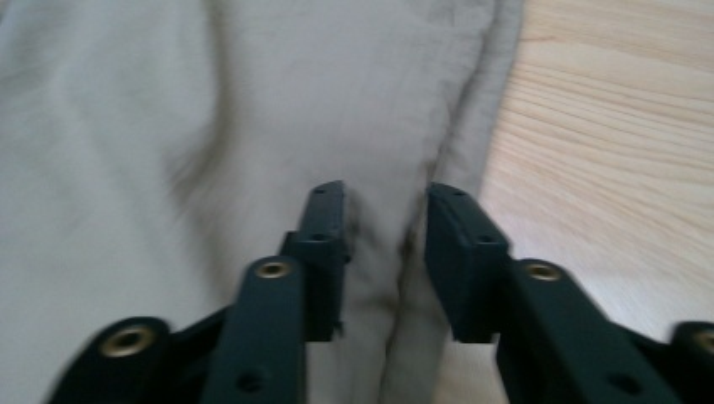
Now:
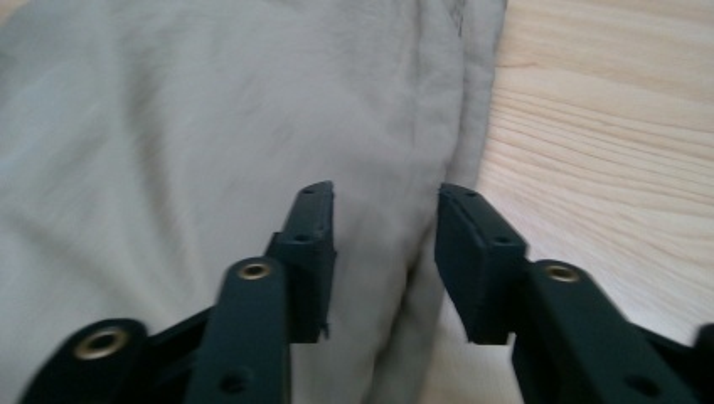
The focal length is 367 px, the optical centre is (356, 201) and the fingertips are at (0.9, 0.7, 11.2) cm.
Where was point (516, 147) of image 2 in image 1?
[535, 119]
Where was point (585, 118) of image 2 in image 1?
[605, 91]
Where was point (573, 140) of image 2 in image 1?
[594, 113]
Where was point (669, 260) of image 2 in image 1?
[695, 231]
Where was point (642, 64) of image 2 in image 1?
[664, 38]
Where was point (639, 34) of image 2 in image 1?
[660, 8]
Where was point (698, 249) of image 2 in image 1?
out of view
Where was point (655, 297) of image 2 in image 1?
[683, 268]
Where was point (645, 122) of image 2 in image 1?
[668, 95]
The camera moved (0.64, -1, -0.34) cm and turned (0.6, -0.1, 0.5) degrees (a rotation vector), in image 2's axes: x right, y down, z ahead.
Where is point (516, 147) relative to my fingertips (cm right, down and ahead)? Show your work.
In image 1: (535, 119)
Lens distortion: small
With the camera's turn undone = (535, 119) rotated by (-0.6, 0.1, -0.5) degrees = (535, 121)
Shift in y = 121 - 147 = -26 px
Pixels from centre = 121 - 201 = -80 px
Depth = (focal length · move down - pixels from centre · move ahead) / shift = (367 · (-1) - (-80) · (-0.34)) / (-26) = (-367 - 27.2) / (-26) = -394.2 / (-26) = 15.2 cm
Right of the camera = (x - centre x) · depth / focal length = (516 - 356) · 15.2 / 367 = 6.6 cm
Down from the camera = (y - centre y) · depth / focal length = (147 - 201) · 15.2 / 367 = -2.2 cm
From the fingertips = (right, down, depth) - fingertips = (6.6, -2.2, 15.2) - (0.9, 0.7, 11.2) = (5.7, -2.9, 4.0) cm
Is that point where the fingertips would close? no
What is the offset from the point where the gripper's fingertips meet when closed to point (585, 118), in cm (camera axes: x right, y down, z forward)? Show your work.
In image 1: (605, 91)
Lens distortion: small
With the camera's turn undone = (605, 91) rotated by (-0.6, 0.1, -0.5) degrees = (604, 93)
Shift in y = 93 - 118 = -25 px
Pixels from centre = 93 - 201 = -108 px
Depth = (focal length · move down - pixels from centre · move ahead) / shift = (367 · (-1) - (-108) · (-0.34)) / (-25) = (-367 - 36.72) / (-25) = -403.72 / (-25) = 16.1 cm
Right of the camera = (x - centre x) · depth / focal length = (585 - 356) · 16.1 / 367 = 10.0 cm
Down from the camera = (y - centre y) · depth / focal length = (118 - 201) · 16.1 / 367 = -3.6 cm
From the fingertips = (right, down, depth) - fingertips = (10.0, -3.6, 16.1) - (0.9, 0.7, 11.2) = (9.1, -4.3, 4.9) cm
Is that point where the fingertips would close? no
